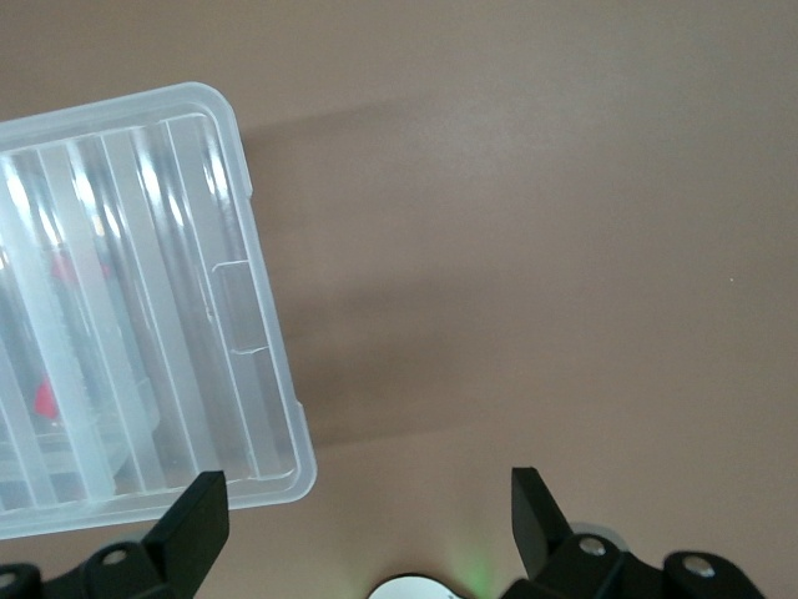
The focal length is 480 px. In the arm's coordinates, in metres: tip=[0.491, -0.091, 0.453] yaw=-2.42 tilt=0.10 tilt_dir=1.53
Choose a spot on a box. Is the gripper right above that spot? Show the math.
Box: at (145, 377)
Spot straight below the gripper: (414, 282)
Offset right in the picture ≈ -0.262 m
Offset up in the picture ≈ -0.071 m
Picture right, in the arm's axes = (cos(yaw), sin(yaw)) = (cos(-2.42), sin(-2.42)) = (-0.751, -0.661)
Picture up, in the arm's axes = (-sin(yaw), cos(yaw)) = (0.661, -0.751)
Move = offset right * picture right + offset up * picture up = -0.262 * (-0.751, -0.661) + (-0.071) * (0.661, -0.751) = (0.150, 0.227) m
Target = tip + move = (0.491, -0.091) + (0.150, 0.227) = (0.641, 0.136) m
Length of the move = sqrt(0.150^2 + 0.227^2) = 0.272 m
Lined up (within 0.02 m)? 0.272 >= 0.02, so no
